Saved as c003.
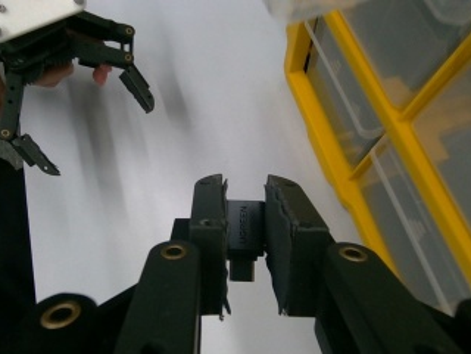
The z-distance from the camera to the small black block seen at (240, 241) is 9 centimeters.
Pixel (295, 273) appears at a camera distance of 7 centimeters.
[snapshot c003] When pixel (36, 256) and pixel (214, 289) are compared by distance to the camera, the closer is pixel (214, 289).
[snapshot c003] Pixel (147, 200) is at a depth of 31 centimeters.
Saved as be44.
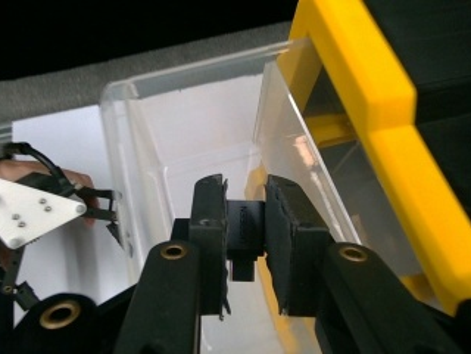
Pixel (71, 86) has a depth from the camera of 123 centimeters.
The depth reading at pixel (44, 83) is 122 centimeters.
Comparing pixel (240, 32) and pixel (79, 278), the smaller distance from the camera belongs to pixel (79, 278).
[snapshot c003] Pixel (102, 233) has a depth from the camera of 29 centimeters.
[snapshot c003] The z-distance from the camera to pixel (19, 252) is 34 centimeters.
